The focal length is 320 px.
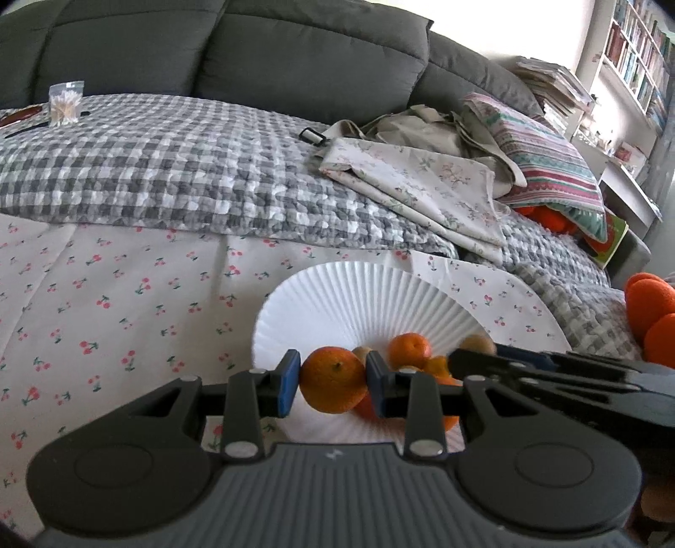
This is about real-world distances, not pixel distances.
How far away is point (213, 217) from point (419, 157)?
0.388 meters

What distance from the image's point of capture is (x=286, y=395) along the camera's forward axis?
105 mm

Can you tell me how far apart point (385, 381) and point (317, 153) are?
422mm

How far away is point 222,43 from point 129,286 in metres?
0.735

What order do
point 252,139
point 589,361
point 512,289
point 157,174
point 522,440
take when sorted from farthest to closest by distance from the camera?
point 252,139 → point 512,289 → point 157,174 → point 589,361 → point 522,440

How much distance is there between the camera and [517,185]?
1.656ft

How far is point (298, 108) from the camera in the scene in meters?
0.699

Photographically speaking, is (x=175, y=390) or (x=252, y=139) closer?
(x=175, y=390)

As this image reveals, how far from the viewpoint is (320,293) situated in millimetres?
261

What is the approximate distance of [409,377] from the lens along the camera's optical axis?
0.102m

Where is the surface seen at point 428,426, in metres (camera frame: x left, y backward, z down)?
(-0.024, -0.070, 0.036)

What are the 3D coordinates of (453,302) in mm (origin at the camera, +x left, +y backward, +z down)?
(-118, -294, 19)

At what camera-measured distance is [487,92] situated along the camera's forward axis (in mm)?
784

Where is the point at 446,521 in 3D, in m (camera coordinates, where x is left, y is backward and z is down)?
(-0.019, -0.040, 0.041)

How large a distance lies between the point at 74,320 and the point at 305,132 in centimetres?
49.3

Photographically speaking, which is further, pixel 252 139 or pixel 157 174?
pixel 252 139

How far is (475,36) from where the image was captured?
0.839 m

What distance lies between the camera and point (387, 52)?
674 mm

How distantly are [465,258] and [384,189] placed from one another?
15.5cm

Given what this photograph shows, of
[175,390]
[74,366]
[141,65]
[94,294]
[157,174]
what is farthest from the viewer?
[141,65]

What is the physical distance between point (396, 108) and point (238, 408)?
85.2 cm

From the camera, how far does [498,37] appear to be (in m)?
0.842

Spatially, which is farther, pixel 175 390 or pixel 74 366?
pixel 74 366
